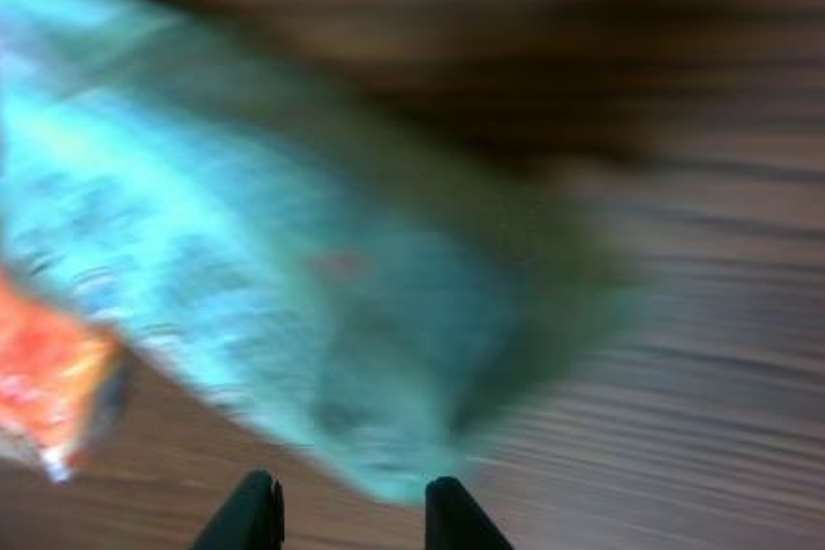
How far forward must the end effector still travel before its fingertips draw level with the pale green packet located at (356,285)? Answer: Approximately 26 millimetres
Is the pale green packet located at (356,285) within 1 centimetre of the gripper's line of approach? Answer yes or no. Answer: No
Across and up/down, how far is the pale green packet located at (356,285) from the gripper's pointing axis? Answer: Left by 2 millimetres, up by 26 millimetres
